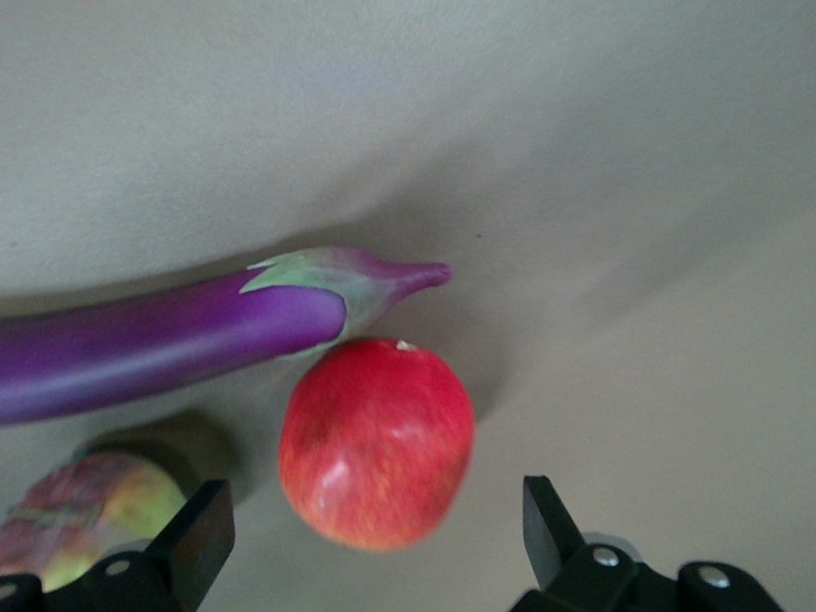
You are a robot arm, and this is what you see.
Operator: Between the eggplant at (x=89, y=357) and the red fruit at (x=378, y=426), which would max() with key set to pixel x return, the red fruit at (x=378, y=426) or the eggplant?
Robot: The red fruit.
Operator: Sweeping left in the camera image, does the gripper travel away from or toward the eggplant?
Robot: Toward.
